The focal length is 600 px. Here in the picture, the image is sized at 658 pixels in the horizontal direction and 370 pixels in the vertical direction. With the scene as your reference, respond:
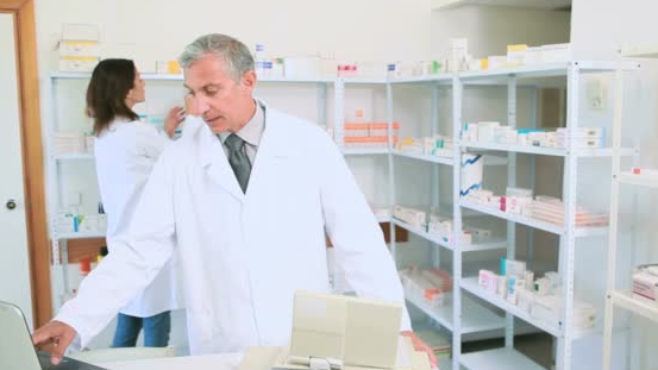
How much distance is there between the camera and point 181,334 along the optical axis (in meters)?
3.60

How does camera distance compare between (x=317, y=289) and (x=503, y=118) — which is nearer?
(x=317, y=289)

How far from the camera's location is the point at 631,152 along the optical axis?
219 cm

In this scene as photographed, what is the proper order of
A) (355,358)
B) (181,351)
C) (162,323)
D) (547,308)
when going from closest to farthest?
1. (355,358)
2. (547,308)
3. (162,323)
4. (181,351)

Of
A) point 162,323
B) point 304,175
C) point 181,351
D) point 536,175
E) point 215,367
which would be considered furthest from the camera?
point 536,175

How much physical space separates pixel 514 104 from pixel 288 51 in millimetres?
1364

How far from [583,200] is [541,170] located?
157 cm

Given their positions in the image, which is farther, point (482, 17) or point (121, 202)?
point (482, 17)

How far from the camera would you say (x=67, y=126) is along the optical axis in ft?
10.8

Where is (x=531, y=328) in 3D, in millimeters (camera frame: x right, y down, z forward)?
(1390, 989, 4096)

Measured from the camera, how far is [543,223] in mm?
2359

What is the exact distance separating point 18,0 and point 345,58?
183cm

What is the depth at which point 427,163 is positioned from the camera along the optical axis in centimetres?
390

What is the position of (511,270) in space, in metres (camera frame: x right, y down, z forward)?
(0.82, 0.39, 2.69)

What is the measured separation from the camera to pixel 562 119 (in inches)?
158

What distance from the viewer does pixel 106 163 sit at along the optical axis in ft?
8.89

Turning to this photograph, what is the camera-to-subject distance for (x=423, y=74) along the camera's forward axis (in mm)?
3215

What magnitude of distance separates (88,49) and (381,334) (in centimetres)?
256

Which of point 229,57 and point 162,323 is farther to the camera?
point 162,323

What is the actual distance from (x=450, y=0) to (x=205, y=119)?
2418 millimetres

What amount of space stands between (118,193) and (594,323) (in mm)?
2079

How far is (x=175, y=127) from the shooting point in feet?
10.6

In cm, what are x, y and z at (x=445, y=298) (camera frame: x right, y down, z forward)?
(66, 64, 338)
